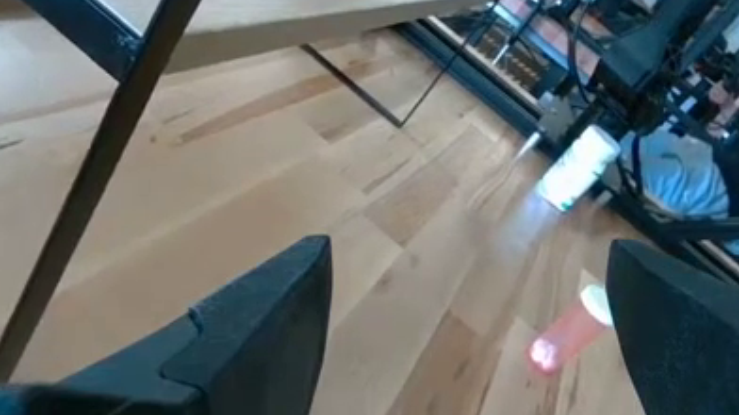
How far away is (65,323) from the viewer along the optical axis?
24.7 cm

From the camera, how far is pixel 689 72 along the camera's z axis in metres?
0.622

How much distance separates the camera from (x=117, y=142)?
5.43 inches

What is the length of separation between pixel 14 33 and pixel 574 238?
18.60 inches

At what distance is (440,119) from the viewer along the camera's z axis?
60.7 centimetres

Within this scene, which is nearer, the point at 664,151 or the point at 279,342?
the point at 279,342

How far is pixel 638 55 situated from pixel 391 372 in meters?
0.475

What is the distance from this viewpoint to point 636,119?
25.47 inches

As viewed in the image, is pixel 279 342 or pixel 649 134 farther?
pixel 649 134

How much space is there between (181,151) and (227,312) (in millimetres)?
293

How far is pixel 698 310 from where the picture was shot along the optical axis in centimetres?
7.7

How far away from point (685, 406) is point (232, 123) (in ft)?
1.161

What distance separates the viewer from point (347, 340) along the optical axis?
0.321 meters

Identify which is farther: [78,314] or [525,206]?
[525,206]

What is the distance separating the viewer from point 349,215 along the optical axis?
39.8 centimetres

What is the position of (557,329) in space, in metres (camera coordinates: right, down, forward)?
(0.120, 0.077, 0.386)

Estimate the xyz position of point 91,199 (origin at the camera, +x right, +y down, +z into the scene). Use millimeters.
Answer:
(-64, -2, 148)

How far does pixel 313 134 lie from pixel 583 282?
0.864 feet

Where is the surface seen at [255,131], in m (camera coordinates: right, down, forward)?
(-0.074, -0.051, 0.408)

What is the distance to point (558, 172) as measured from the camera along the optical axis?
60.2 cm

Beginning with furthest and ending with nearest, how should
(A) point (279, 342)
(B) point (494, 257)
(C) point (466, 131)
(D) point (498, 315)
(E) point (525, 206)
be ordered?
(C) point (466, 131)
(E) point (525, 206)
(B) point (494, 257)
(D) point (498, 315)
(A) point (279, 342)

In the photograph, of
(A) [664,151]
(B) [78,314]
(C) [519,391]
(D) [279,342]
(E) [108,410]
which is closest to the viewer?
(E) [108,410]

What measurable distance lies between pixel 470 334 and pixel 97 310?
213 millimetres
